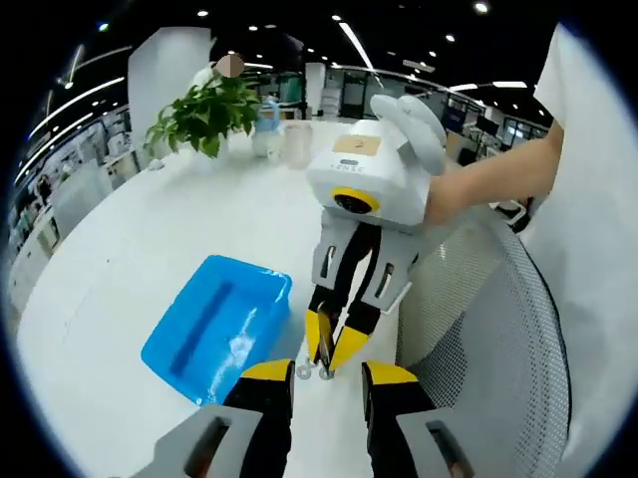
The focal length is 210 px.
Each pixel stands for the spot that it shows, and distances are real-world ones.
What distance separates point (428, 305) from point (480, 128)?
4.56m

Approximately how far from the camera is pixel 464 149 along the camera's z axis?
8.561 ft

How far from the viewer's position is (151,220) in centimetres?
37.9

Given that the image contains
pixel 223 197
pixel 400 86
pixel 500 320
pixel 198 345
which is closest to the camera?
pixel 500 320

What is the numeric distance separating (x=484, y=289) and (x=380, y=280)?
15.9 cm

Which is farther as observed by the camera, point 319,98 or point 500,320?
point 319,98

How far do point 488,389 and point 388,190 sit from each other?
0.22 meters

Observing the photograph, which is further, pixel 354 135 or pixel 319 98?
pixel 319 98

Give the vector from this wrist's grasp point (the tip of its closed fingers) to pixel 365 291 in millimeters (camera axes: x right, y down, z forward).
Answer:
(23, -35, 39)

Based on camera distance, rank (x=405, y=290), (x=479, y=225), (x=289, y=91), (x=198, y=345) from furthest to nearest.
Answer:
(x=289, y=91), (x=479, y=225), (x=198, y=345), (x=405, y=290)

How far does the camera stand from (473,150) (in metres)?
2.52

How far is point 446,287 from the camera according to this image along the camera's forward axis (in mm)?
255

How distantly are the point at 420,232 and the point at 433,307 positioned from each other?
0.17 m

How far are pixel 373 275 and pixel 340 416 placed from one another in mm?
153

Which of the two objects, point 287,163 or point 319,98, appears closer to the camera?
point 287,163

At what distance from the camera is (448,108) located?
3.21m

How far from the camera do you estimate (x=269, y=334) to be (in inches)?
8.07

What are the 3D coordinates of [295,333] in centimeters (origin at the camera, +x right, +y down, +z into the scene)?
(-4.2, 8.9, 24.1)

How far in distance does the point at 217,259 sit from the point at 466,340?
32.2 centimetres

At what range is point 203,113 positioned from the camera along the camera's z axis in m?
0.38

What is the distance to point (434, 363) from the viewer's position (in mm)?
215

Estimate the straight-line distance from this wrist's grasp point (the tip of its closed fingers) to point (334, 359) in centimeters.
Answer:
4.8

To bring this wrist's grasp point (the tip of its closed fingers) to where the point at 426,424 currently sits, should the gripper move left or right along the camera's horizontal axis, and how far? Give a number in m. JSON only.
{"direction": "right", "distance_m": 0.027}

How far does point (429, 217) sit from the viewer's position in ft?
0.52

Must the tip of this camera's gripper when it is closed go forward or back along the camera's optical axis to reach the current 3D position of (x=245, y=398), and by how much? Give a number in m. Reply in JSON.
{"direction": "back", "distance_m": 0.053}

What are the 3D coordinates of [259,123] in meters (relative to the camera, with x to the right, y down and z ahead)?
(-0.243, -0.467, 0.586)

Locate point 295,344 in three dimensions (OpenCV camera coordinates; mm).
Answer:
(-40, 100, 231)
